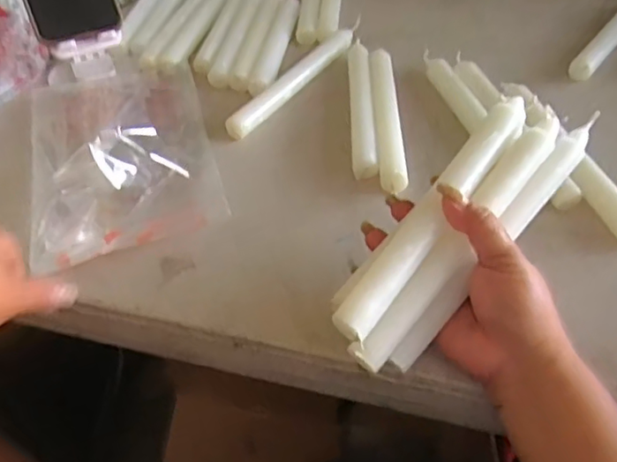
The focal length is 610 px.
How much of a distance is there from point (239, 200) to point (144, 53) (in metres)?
0.274

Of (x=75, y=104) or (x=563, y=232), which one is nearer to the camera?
(x=563, y=232)

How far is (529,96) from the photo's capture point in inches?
22.70

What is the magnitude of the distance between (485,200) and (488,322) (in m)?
0.082

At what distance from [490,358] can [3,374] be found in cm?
91.9

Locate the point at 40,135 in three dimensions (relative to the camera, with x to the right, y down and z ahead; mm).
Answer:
(-252, -90, 570)

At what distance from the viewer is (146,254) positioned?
45.8 centimetres

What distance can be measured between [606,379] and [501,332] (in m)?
0.095

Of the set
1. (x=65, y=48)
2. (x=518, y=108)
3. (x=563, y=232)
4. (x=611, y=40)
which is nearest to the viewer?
(x=518, y=108)

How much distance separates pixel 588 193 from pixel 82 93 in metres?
0.483

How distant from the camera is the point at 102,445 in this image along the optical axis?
103.2 cm

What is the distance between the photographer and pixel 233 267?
449mm

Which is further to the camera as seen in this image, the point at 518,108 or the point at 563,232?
the point at 563,232

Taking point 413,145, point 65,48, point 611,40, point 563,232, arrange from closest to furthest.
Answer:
point 563,232 → point 413,145 → point 65,48 → point 611,40

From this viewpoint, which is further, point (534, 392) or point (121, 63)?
point (121, 63)

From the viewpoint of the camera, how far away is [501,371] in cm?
35.0

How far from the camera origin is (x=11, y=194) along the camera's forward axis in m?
0.522

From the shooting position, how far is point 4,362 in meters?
1.015

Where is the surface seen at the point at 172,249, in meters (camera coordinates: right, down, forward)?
(-0.103, 0.014, 0.458)

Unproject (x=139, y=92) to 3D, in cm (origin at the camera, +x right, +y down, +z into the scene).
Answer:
(-17.0, -13.9, 60.9)

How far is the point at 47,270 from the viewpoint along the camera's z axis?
1.471 feet

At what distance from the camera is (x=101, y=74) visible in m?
0.659

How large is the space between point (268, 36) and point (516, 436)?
49.0cm
